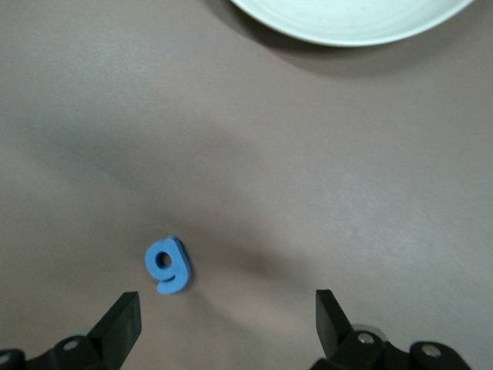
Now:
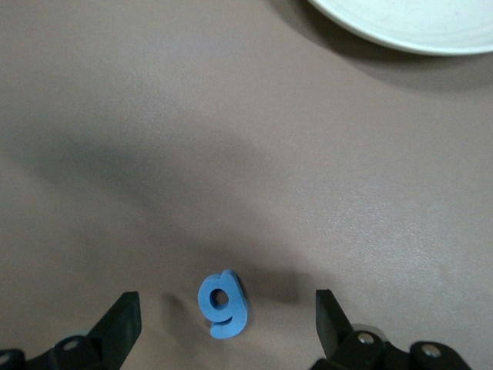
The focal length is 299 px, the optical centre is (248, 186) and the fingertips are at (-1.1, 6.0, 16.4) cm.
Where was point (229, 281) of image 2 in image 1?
[172, 245]
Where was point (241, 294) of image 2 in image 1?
[182, 256]
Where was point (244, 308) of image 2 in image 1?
[185, 268]
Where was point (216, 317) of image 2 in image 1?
[161, 276]
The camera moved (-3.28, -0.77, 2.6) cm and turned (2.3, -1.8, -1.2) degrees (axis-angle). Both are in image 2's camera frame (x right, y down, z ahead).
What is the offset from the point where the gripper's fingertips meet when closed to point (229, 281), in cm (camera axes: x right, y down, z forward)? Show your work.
Match in image 1: (172, 245)
Lens distortion: small
With the camera's turn undone = (172, 245) rotated by (-2.3, 1.8, 1.2) degrees = (180, 256)
Parallax in x = 180 - 229 = -49 px
Pixels from centre = 180 - 248 = -68 px
Depth = (focal length · move right - pixels from centre · move ahead) / parallax = (299 · (-3.28) - (-68) · 2.6) / (-49) = (-980.72 - (-176.8)) / (-49) = -803.92 / (-49) = 16.4 cm
Right of the camera = (x - centre x) · depth / focal length = (229 - 248) · 16.4 / 299 = -1.0 cm
Down from the camera = (y - centre y) · depth / focal length = (281 - 186) · 16.4 / 299 = 5.2 cm
Offset = (right, down, depth) - fingertips = (-1.0, 5.2, 16.4) - (-1.1, 6.0, 16.4) = (0.1, -0.8, 0.0) cm
Would closing now pinch that exact spot? yes
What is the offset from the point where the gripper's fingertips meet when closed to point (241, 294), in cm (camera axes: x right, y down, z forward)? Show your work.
Match in image 1: (182, 256)
Lens distortion: small
With the camera's turn undone = (182, 256) rotated by (-2.3, 1.8, 1.2) degrees = (190, 267)
Parallax in x = 190 - 241 = -51 px
Pixels from centre = 190 - 248 = -58 px
Depth = (focal length · move right - pixels from centre · move ahead) / parallax = (299 · (-3.28) - (-58) · 2.6) / (-51) = (-980.72 - (-150.8)) / (-51) = -829.92 / (-51) = 16.3 cm
Right of the camera = (x - centre x) · depth / focal length = (241 - 248) · 16.3 / 299 = -0.4 cm
Down from the camera = (y - centre y) · depth / focal length = (294 - 186) · 16.3 / 299 = 5.9 cm
Offset = (right, down, depth) - fingertips = (-0.4, 5.9, 16.3) - (-1.1, 6.0, 16.4) = (0.7, -0.1, -0.1) cm
Would closing now pinch that exact spot? yes
